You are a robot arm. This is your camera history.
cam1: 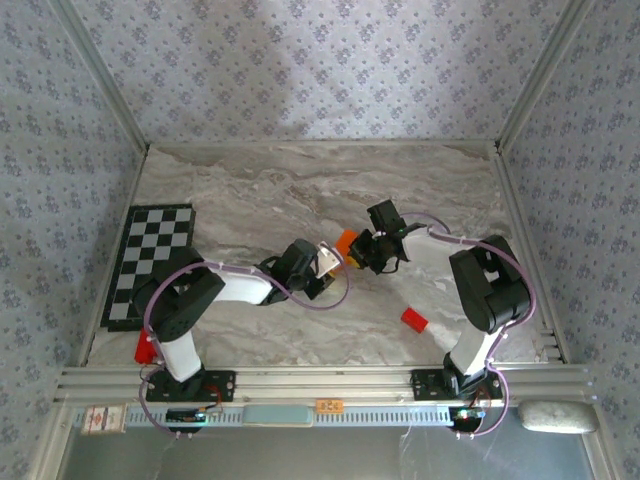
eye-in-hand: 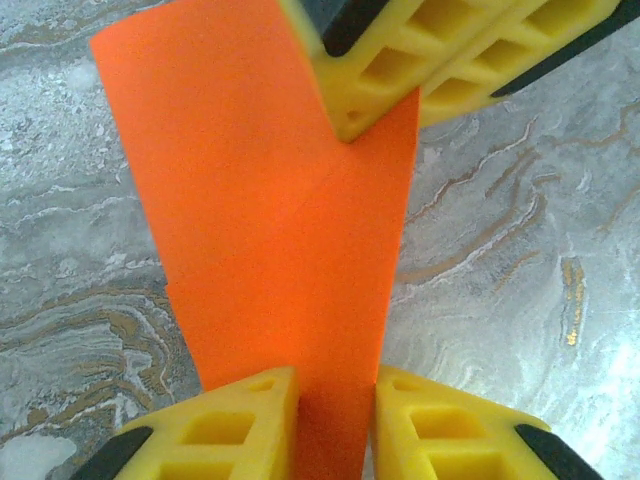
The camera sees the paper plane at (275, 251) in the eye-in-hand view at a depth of 4.4 inches.
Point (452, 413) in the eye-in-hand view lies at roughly 2.7 inches from the camera.
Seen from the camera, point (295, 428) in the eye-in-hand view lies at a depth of 3.3 inches.
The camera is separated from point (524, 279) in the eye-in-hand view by 4.2 inches.
